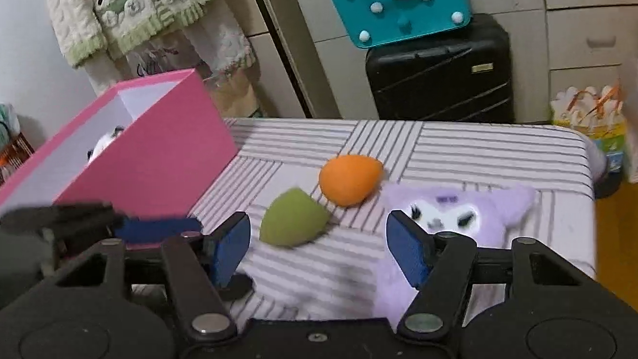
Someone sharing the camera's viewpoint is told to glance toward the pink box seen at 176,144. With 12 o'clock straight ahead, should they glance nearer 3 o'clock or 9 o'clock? 9 o'clock.
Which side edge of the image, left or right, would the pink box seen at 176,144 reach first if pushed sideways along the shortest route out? Left.
